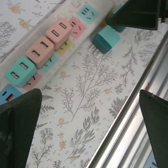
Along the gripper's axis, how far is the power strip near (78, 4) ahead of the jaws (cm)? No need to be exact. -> 22 centimeters.
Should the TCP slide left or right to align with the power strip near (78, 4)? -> Left.
